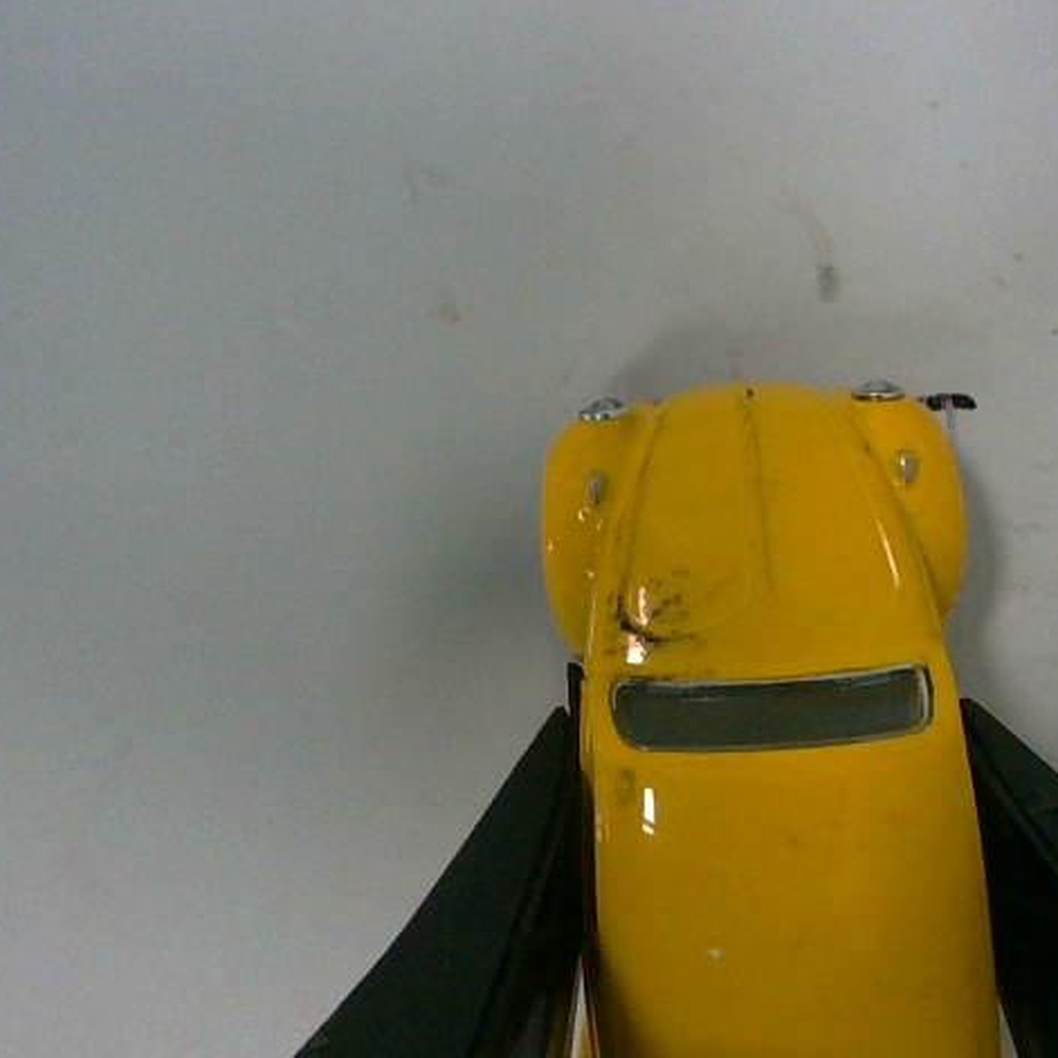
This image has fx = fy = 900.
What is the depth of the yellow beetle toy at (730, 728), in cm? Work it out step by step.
Actual size ≈ 3.4 cm
Endpoints: (579, 739), (958, 712)
Apparent size = sqrt((958 - 579)^2 + (739 - 712)^2) = 380 px
Distance from the camera = focal length * actual size / apparent size = 900 * 3.4 / 380 = 8.1 cm
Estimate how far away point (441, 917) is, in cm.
6.7
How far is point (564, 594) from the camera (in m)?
0.092
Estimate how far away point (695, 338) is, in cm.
12.1
